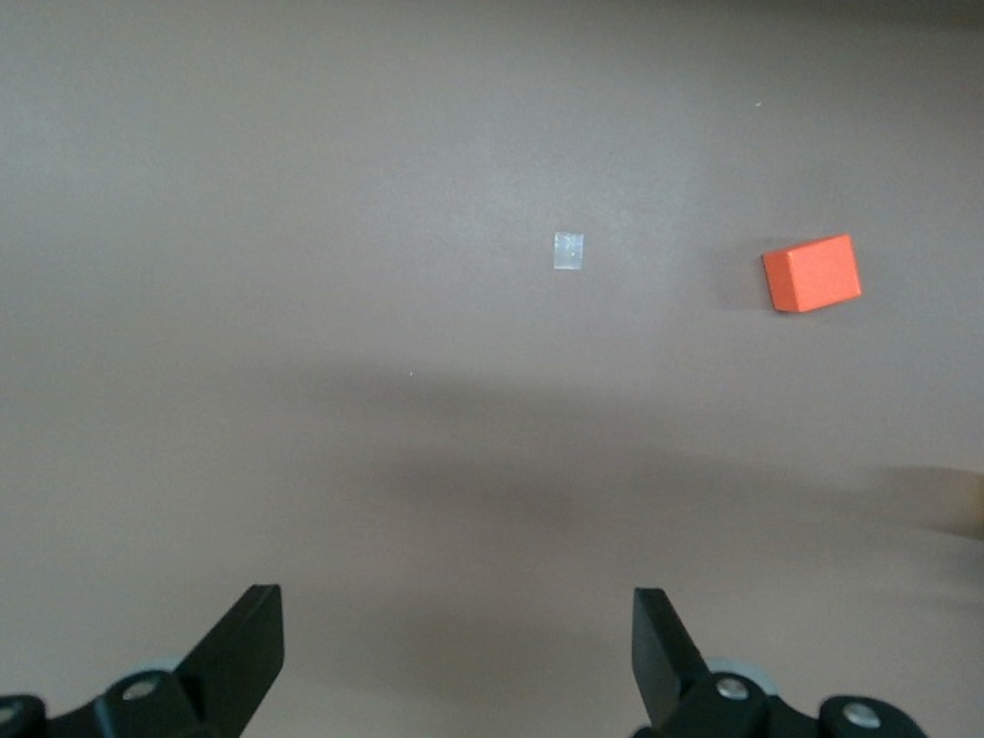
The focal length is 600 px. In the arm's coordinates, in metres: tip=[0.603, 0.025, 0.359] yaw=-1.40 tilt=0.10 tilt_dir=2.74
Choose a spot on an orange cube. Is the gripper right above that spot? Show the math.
Orange cube: pixel (811, 275)
Going straight down, the gripper lands at: (506, 377)
Gap right in the picture ≈ 0.237 m
Gap up in the picture ≈ 0.084 m
Picture right, in the arm's axes = (cos(yaw), sin(yaw)) = (cos(-1.40), sin(-1.40)) = (0.170, -0.985)
Picture up, in the arm's axes = (-sin(yaw), cos(yaw)) = (0.985, 0.170)
Move = gap right × picture right + gap up × picture up = 0.237 × (0.170, -0.985) + 0.084 × (0.985, 0.170) = (0.123, -0.219) m
New position = tip + move = (0.603, 0.025) + (0.123, -0.219) = (0.726, -0.194) m
Distance to move = √(0.123² + (-0.219)²) = 0.251 m
Lined up (within 0.02 m)? 0.251 ≥ 0.02, so no
